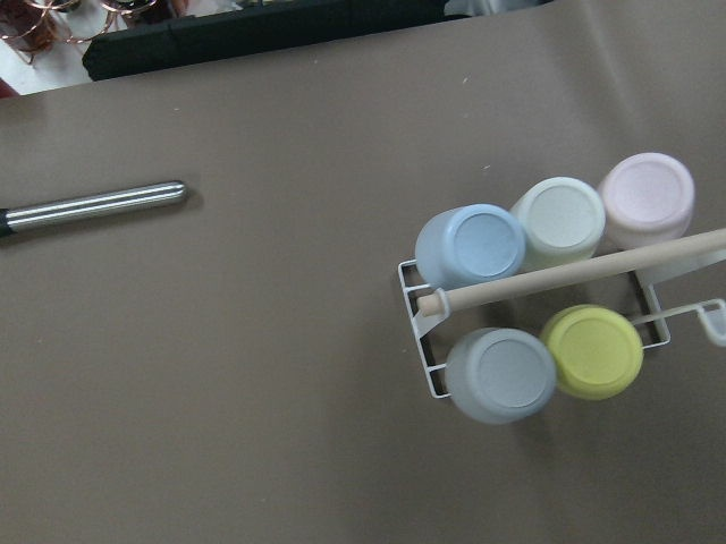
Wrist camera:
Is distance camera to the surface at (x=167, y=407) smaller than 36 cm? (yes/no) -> no
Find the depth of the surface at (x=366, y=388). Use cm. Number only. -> 49.1
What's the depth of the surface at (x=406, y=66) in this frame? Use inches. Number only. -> 22.3
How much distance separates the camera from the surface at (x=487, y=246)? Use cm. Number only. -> 35.7
